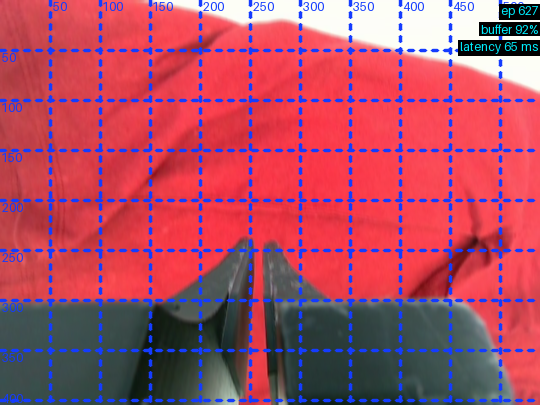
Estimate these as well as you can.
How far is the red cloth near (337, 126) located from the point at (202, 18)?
around 4.5 inches

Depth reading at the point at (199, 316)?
around 2.6 inches

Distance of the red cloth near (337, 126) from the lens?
around 9.5 inches

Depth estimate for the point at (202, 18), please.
around 7.8 inches

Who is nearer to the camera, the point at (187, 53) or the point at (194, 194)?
the point at (187, 53)

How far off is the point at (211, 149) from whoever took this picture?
around 8.9 inches

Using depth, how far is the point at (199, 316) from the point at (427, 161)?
around 9.8 inches

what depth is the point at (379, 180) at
around 10.3 inches

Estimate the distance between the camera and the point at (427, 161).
around 10.4 inches

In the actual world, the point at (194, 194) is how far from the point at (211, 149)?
around 1.3 inches

